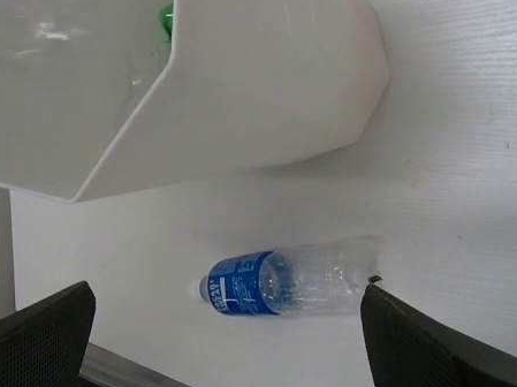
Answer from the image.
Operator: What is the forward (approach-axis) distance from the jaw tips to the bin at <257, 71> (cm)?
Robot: The bin at <257, 71> is 12.8 centimetres ahead.
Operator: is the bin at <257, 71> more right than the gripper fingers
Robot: Yes.
